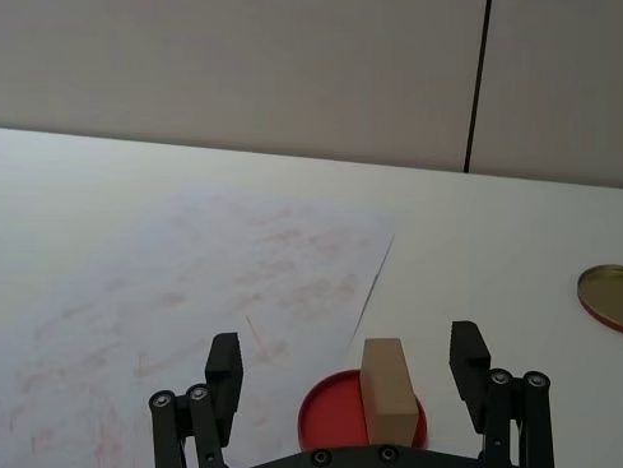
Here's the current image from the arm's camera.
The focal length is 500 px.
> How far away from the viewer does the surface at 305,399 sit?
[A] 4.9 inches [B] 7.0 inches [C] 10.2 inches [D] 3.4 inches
[C]
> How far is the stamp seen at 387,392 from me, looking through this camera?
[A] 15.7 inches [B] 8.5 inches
[B]
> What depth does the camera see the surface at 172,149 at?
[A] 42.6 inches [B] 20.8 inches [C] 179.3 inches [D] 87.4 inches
[B]
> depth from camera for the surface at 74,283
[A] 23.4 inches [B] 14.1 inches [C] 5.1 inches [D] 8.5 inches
[B]
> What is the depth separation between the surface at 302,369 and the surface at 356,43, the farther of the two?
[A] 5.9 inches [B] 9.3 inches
[A]
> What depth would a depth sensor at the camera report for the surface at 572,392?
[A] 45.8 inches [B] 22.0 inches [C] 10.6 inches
[C]
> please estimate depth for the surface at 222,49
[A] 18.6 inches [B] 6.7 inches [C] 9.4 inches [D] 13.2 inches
[A]
